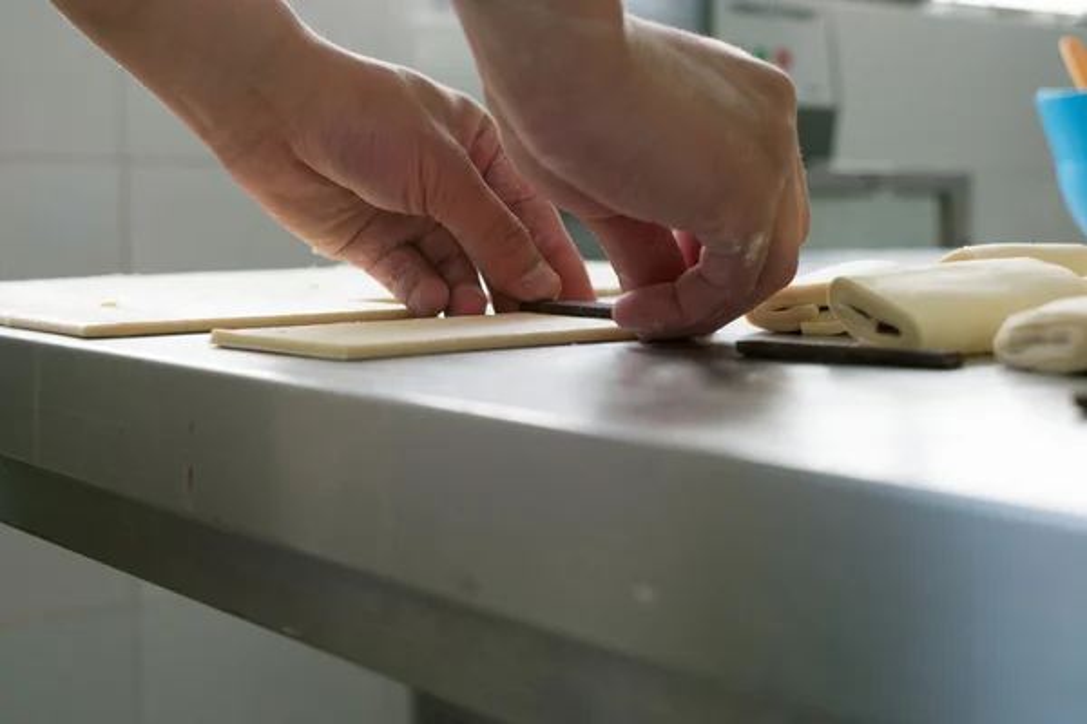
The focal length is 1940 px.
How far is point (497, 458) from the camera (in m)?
0.555
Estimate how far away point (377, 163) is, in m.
0.848
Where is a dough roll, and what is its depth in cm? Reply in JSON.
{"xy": [810, 301], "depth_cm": 75.6}
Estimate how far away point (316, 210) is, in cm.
91.3
